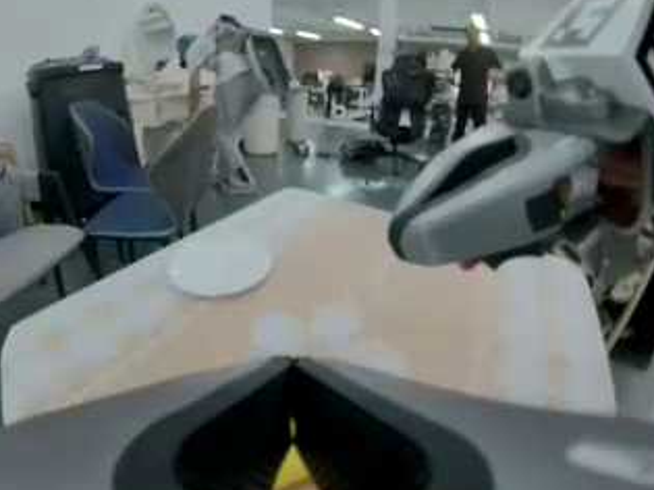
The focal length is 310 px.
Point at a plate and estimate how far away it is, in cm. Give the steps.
Pixel: (223, 273)
Edge pixels: (167, 266), (270, 266)
Apparent size = 270 − 167 = 103 px
Actual size ≈ 15.8 cm
Distance = focal length × actual size / apparent size = 310 × 15.8 / 103 = 47.6 cm
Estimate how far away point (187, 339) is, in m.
0.333
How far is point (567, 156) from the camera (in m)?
0.118
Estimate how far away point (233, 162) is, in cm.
275.2
